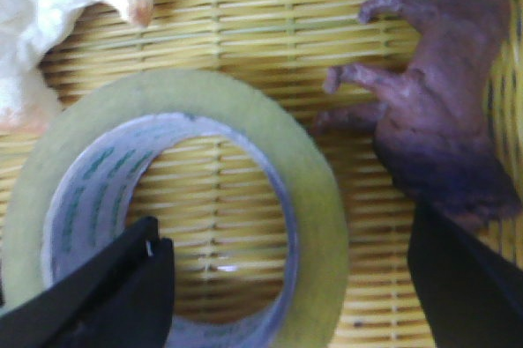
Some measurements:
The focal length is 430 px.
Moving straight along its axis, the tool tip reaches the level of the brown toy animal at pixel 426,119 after 43 mm.
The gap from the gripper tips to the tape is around 75 mm.
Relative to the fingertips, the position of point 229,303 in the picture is lower.
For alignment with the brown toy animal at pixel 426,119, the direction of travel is right.
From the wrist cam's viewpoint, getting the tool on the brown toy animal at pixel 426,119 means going up.
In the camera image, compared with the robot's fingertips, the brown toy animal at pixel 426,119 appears higher.
